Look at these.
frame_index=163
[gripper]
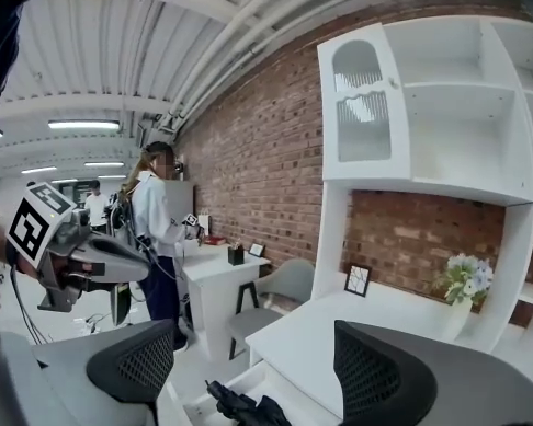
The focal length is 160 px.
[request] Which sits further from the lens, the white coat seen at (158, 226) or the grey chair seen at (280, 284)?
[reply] The grey chair
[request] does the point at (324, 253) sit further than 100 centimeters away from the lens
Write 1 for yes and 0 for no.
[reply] 0
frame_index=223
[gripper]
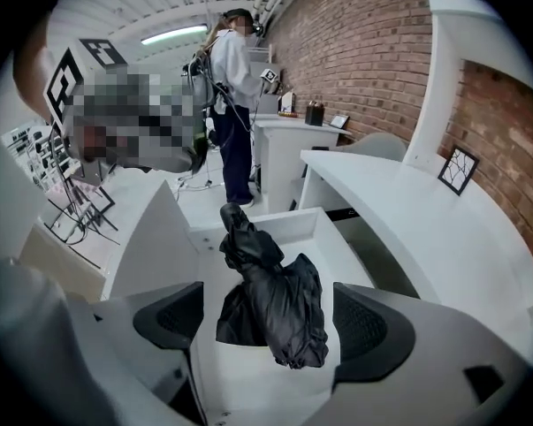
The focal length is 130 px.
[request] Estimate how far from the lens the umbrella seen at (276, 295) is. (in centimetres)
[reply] 15.8 centimeters
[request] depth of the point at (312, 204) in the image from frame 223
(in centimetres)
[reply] 30.4 centimeters
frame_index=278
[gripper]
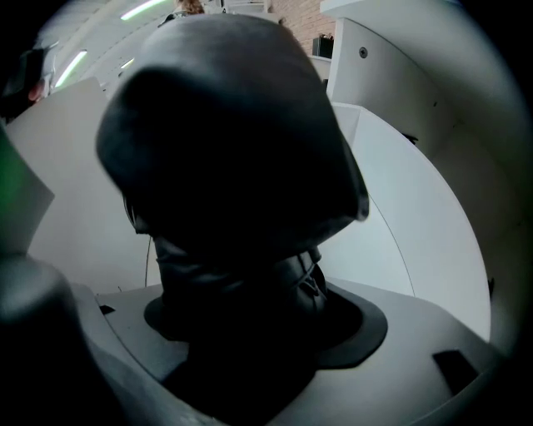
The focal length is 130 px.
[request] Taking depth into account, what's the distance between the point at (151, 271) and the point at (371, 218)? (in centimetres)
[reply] 26.4 centimeters
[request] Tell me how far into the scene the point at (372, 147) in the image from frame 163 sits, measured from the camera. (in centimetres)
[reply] 48.3 centimeters
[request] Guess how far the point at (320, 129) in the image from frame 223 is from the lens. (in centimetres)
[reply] 68.2 centimeters
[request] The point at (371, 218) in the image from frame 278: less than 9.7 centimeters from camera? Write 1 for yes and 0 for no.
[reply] 0
